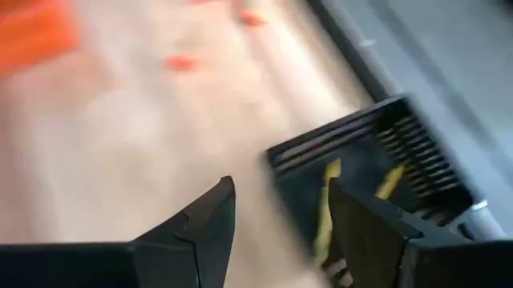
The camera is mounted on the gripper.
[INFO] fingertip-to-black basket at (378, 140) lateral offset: Right: 112mm.
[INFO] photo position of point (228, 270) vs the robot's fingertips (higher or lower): Lower.
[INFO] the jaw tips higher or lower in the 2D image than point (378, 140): Lower.
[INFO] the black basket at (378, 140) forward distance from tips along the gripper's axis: 161mm.
